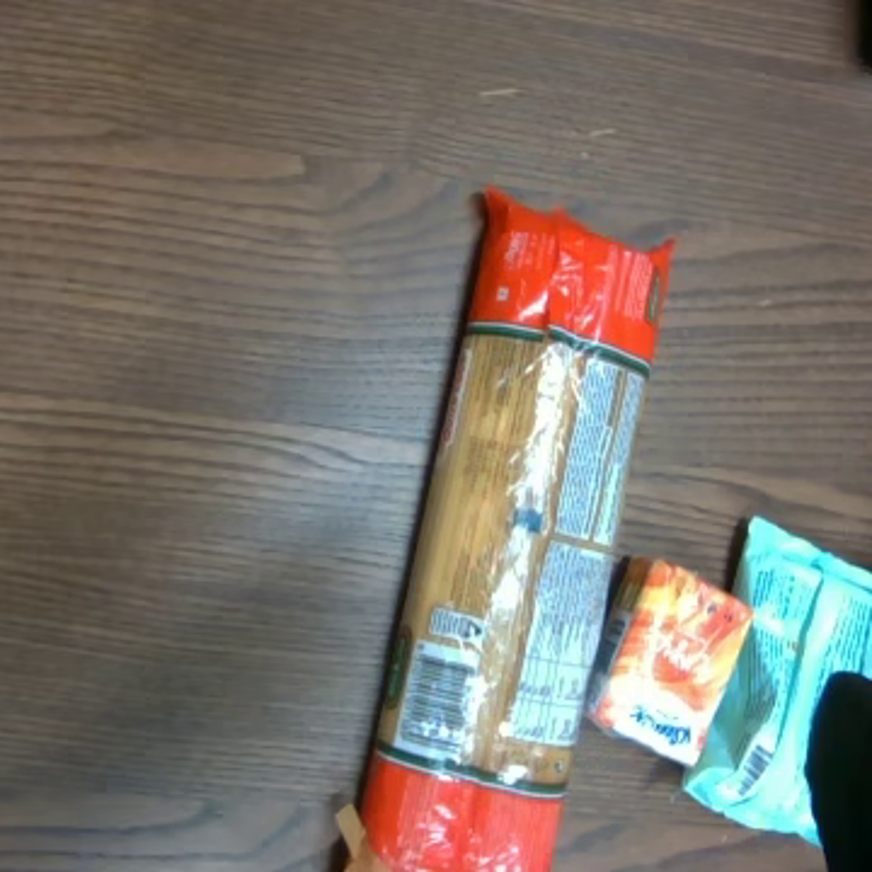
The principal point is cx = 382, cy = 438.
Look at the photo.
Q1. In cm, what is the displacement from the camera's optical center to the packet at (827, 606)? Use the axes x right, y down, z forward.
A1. 19.8, 7.5, 34.9

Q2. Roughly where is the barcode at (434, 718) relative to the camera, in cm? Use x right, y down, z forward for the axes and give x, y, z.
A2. 2.1, 11.2, 31.5

